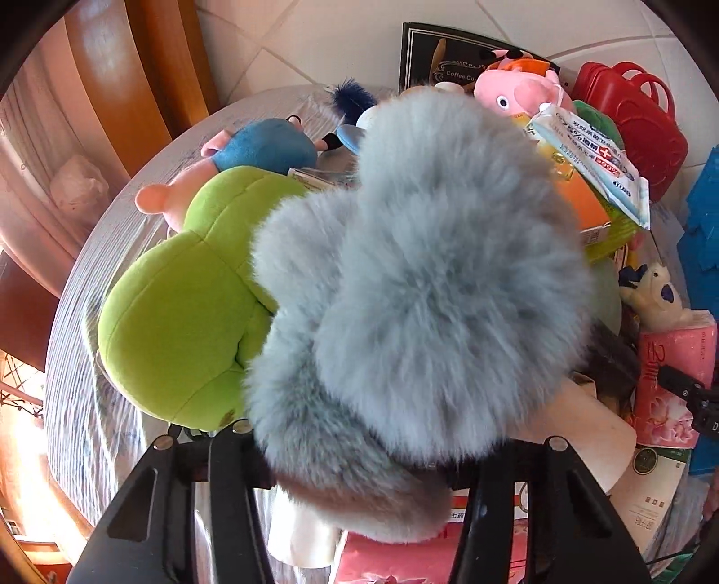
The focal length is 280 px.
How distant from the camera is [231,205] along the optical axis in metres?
0.15

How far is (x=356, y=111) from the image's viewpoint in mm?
364

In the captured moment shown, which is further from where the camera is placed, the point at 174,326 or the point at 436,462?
the point at 174,326

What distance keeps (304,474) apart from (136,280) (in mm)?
138

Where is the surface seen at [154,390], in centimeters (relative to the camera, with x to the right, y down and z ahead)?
(-11.9, 5.0, 12.3)

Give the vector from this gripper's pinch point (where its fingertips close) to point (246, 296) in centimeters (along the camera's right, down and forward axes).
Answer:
(-6.7, -3.9, 2.6)

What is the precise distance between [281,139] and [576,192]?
0.821 ft

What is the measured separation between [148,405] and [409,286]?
0.16 m

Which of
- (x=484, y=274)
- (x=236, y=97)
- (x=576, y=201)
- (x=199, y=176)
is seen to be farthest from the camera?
(x=236, y=97)

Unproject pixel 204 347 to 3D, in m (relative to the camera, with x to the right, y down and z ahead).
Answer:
(-0.088, 0.025, 0.140)

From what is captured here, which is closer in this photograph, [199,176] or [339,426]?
[339,426]

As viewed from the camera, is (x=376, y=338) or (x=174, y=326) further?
(x=174, y=326)

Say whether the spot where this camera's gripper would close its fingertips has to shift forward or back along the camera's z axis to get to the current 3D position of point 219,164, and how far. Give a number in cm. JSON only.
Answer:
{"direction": "forward", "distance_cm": 9.0}

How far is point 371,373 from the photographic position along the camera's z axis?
2.72 inches

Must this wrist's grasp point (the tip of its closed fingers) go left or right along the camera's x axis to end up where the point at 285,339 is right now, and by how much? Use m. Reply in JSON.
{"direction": "left", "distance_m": 0.022}

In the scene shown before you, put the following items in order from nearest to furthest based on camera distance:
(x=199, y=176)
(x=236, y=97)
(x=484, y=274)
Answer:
(x=484, y=274)
(x=199, y=176)
(x=236, y=97)

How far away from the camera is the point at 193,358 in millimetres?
135

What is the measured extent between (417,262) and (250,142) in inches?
9.31

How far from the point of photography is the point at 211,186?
0.16 meters

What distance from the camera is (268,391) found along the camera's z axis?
0.08 m

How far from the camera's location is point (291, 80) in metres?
0.49

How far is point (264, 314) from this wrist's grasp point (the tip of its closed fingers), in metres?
0.08

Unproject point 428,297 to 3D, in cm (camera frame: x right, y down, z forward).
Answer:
(1.7, -0.1, 6.5)

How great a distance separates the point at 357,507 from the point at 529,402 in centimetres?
5.7

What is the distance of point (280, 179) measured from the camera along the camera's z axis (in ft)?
0.57

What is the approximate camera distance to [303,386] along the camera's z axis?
7.5 cm

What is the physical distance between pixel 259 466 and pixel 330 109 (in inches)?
20.41
